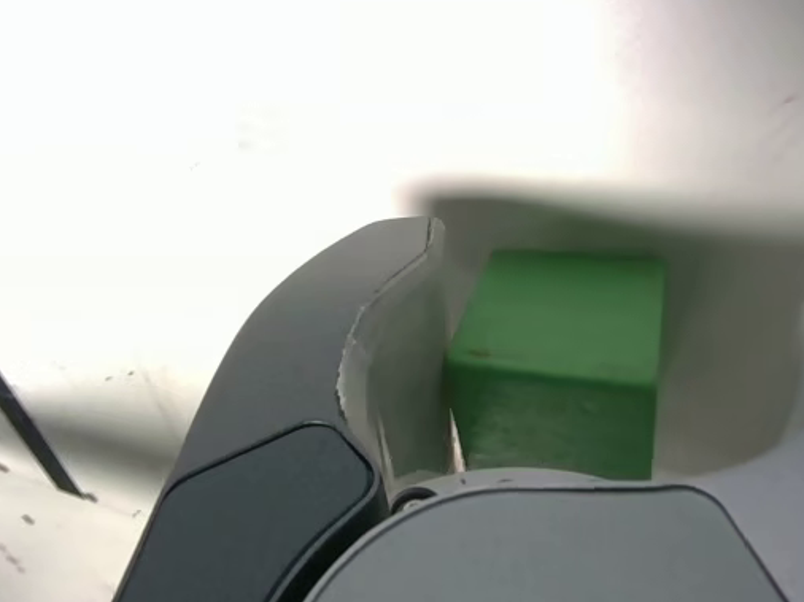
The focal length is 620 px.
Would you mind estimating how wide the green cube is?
About 0.038 m.
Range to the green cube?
About 0.113 m.
